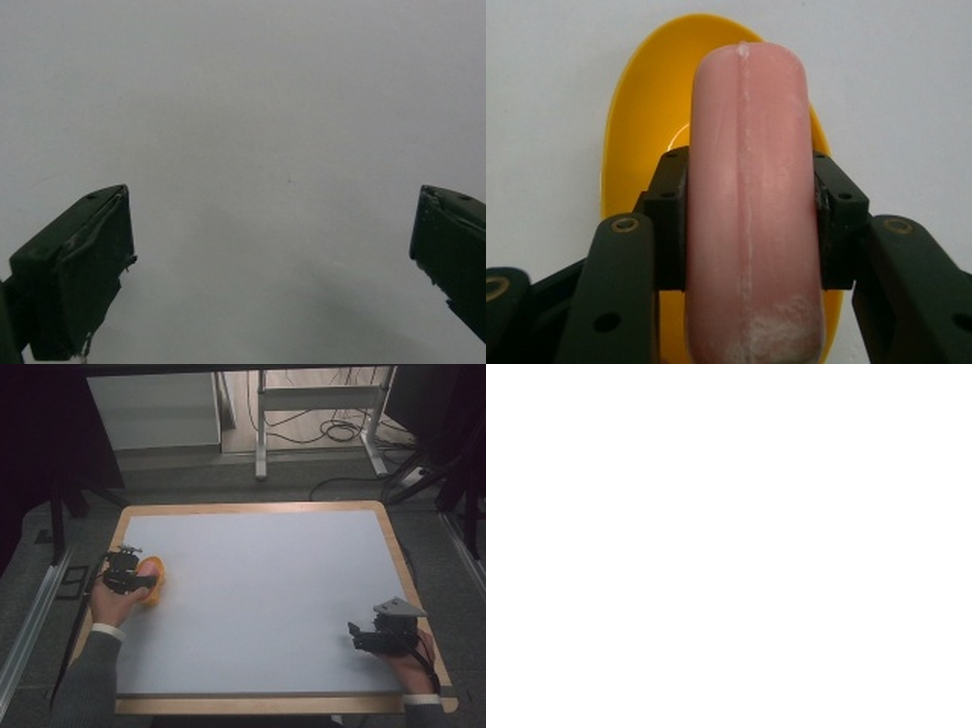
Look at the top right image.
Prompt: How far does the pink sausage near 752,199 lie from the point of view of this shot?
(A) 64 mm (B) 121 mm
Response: A

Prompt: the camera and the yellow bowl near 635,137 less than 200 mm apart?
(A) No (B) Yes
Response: B

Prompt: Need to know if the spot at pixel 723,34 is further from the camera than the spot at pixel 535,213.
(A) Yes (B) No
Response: B

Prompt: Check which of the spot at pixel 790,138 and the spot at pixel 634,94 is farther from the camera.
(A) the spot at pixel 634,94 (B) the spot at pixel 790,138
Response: A

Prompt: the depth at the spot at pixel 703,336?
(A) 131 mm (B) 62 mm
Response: B

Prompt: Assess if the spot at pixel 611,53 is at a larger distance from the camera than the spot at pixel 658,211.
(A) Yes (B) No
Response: A

